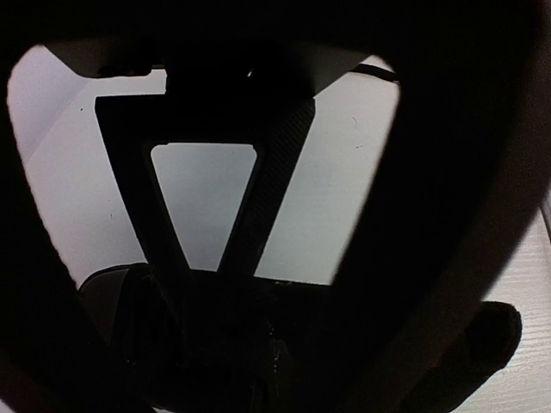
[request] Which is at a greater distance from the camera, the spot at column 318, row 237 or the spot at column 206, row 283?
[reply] The spot at column 318, row 237.
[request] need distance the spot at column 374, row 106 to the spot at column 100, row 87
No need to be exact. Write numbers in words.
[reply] Fifty-two centimetres.
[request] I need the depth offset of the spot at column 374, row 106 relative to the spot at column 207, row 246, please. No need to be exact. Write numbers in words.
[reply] Four centimetres.
